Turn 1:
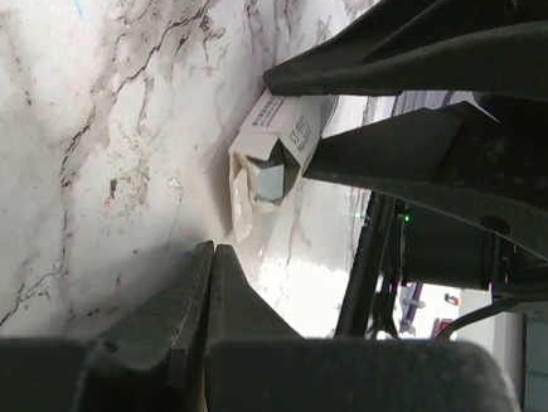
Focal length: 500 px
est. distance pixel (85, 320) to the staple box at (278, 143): 8.2 cm
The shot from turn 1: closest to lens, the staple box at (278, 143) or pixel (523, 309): the staple box at (278, 143)
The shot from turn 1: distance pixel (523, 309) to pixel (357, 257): 10.5 cm
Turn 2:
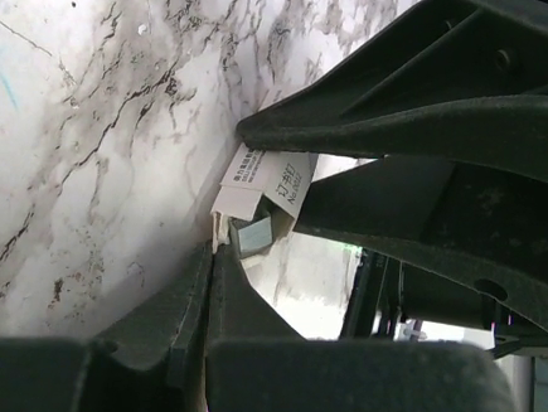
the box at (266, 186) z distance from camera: 15.2 cm
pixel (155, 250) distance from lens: 13.3 cm
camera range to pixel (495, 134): 11.1 cm
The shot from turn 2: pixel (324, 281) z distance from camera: 25.5 cm
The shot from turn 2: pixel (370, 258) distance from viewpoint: 32.1 cm
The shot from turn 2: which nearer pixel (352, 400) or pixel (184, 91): pixel (352, 400)
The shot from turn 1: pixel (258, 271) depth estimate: 19.0 cm
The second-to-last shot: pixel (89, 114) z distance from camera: 10.8 cm
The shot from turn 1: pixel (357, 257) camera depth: 31.1 cm
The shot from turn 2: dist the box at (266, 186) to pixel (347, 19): 15.5 cm
